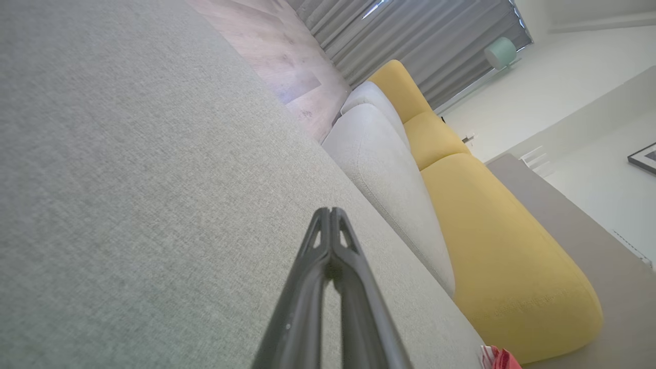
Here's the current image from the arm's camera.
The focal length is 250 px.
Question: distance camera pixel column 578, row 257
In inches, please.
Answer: It's 37.4 in away.

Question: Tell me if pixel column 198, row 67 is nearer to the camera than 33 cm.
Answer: Yes.

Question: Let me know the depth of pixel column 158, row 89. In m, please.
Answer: Estimated at 0.190 m.

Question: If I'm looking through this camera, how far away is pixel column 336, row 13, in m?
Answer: Pixel column 336, row 13 sits about 3.044 m away.

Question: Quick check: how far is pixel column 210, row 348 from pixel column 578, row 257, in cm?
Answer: Close to 135.0 cm.

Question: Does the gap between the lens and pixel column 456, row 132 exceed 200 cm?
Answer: Yes.

